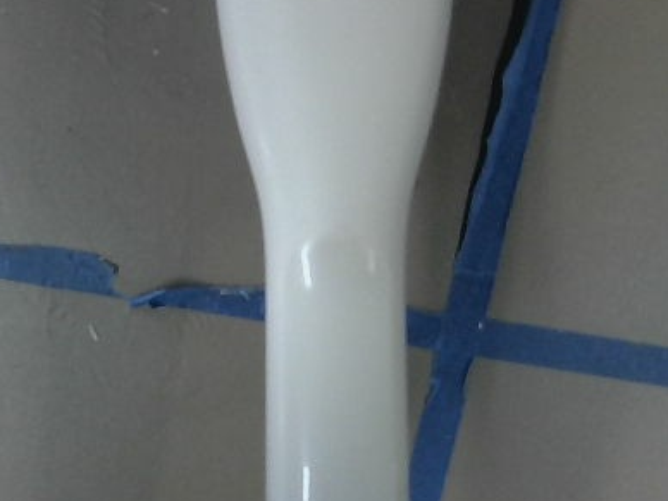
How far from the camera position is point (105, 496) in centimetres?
19.9

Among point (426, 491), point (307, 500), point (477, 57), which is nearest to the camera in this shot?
point (307, 500)

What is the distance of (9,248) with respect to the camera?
0.184 meters

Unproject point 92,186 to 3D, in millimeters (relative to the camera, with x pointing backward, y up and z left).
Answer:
(-182, 15, 56)

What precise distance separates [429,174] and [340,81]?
0.062 metres

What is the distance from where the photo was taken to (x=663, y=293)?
19.2 cm

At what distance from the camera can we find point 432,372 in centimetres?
19.4

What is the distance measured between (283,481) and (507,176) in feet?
0.299

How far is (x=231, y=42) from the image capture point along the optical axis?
0.131m

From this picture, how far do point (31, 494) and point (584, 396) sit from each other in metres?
0.142

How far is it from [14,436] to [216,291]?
0.064 metres

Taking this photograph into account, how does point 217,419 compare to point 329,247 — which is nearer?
point 329,247

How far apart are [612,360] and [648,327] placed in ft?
0.037

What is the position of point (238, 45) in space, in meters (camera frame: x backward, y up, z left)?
(-0.130, 0.033, 0.016)

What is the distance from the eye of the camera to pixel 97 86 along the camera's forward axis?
177mm

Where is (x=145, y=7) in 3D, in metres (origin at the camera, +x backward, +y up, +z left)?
(-0.173, 0.053, 0.041)

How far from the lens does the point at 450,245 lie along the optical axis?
0.187m

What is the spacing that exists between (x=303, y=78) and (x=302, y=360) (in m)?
0.045

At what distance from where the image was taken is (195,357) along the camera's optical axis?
192 millimetres

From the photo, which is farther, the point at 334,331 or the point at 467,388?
the point at 467,388

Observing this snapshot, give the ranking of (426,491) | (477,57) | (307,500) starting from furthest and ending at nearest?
(426,491)
(477,57)
(307,500)

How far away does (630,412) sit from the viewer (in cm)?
19.9

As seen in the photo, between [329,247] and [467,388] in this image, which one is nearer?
[329,247]
